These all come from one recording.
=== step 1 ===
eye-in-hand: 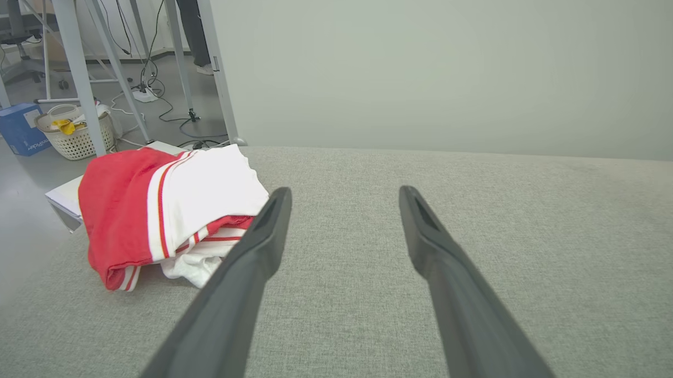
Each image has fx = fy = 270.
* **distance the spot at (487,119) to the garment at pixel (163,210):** 0.625 m
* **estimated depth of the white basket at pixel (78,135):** 0.950 m
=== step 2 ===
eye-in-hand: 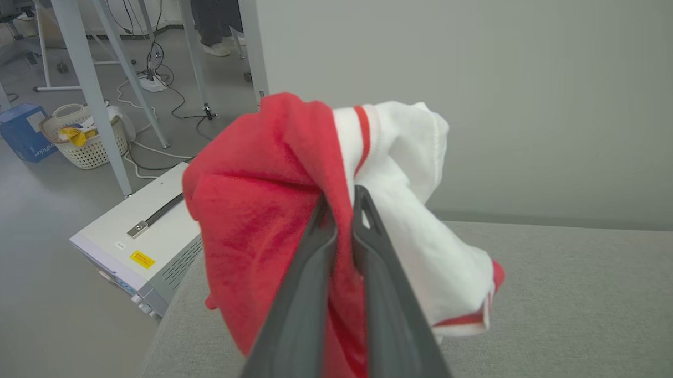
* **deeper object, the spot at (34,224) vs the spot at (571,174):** The spot at (34,224)
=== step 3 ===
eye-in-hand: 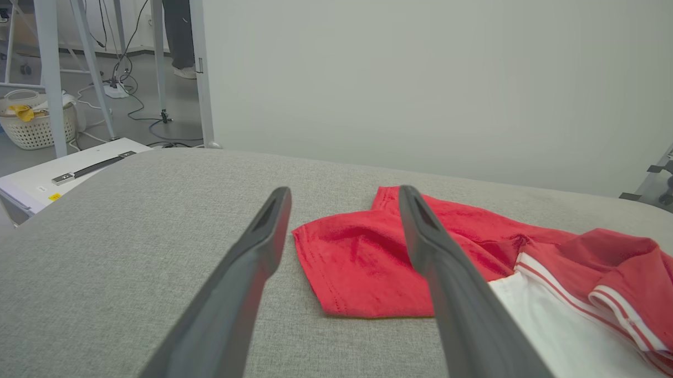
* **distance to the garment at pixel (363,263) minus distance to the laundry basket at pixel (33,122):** -0.606 m
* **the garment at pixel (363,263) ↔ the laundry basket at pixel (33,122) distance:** 1.253 m
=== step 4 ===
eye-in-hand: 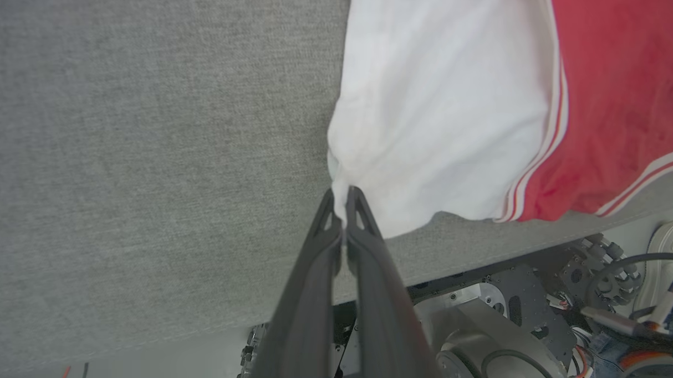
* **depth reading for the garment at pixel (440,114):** 0.123 m
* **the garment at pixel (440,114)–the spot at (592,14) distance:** 0.096 m
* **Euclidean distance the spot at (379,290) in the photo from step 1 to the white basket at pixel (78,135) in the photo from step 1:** 1.260 m
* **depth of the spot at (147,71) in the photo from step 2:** 1.420 m
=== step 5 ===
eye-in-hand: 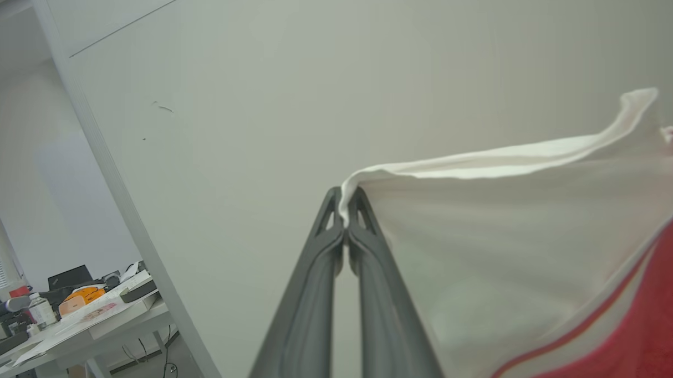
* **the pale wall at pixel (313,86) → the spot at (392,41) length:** 0.122 m
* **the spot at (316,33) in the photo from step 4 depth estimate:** 0.106 m
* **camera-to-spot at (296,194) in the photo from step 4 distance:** 0.120 m
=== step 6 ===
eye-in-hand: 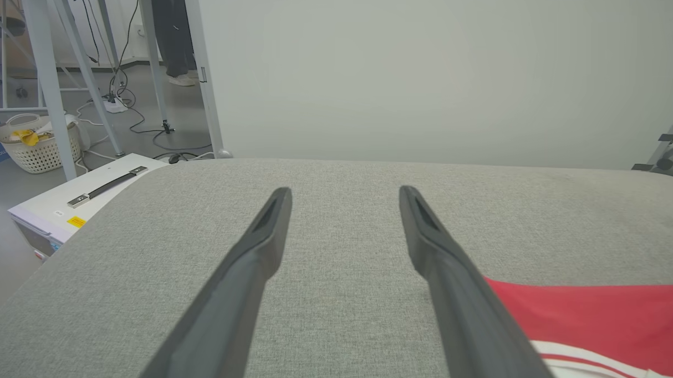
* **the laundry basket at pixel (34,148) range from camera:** 0.853 m
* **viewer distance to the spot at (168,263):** 0.251 m
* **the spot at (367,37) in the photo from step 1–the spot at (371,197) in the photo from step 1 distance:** 0.366 m
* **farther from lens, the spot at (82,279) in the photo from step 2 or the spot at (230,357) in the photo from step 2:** The spot at (82,279) in the photo from step 2
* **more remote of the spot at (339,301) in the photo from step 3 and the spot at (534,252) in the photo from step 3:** The spot at (534,252) in the photo from step 3
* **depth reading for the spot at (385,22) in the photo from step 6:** 0.505 m
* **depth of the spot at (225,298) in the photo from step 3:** 0.066 m
